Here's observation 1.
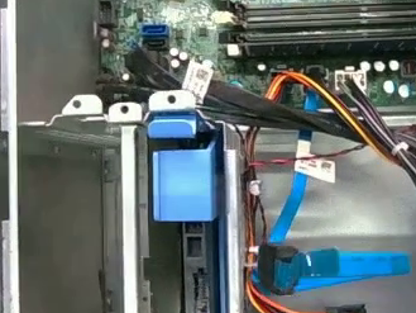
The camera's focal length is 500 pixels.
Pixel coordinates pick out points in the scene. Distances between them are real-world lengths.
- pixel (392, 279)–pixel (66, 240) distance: 207 millimetres
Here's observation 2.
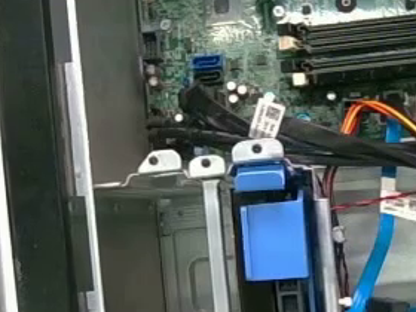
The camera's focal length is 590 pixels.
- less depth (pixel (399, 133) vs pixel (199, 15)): pixel (399, 133)
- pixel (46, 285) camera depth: 194 millimetres
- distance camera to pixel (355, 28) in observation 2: 330 millimetres
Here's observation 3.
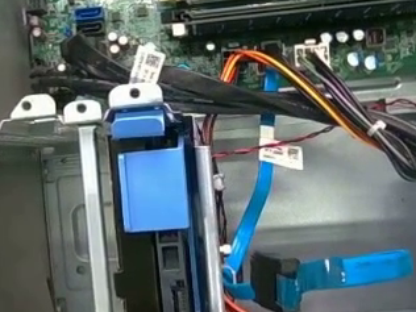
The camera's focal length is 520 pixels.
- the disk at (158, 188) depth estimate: 168 millimetres
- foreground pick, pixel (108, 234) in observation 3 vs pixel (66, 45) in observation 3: pixel (108, 234) in observation 3
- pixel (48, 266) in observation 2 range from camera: 195 millimetres
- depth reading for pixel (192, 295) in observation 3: 178 millimetres
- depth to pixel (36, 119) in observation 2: 199 millimetres
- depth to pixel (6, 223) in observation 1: 185 millimetres
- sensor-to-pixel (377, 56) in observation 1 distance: 311 millimetres
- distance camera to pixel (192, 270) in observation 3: 178 millimetres
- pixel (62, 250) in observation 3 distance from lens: 320 millimetres
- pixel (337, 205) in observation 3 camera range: 328 millimetres
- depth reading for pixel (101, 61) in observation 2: 274 millimetres
